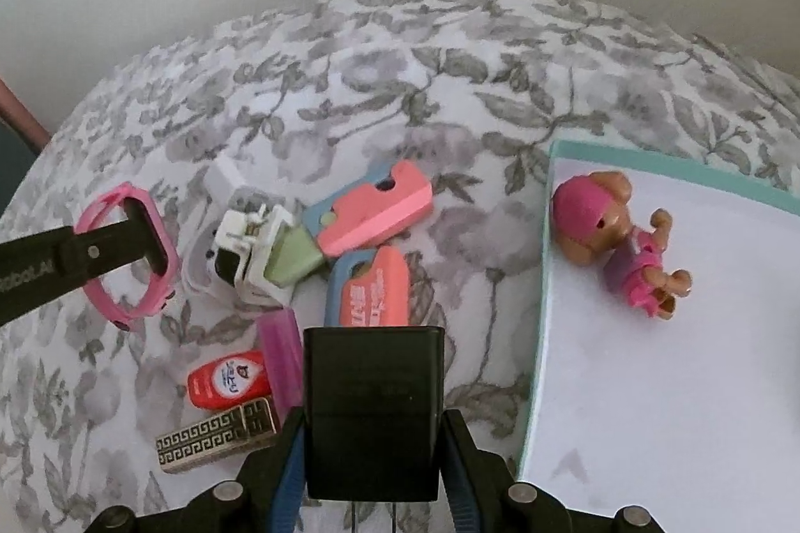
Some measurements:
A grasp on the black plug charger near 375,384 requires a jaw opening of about 4 centimetres.
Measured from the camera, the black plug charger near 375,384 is 10 centimetres away.
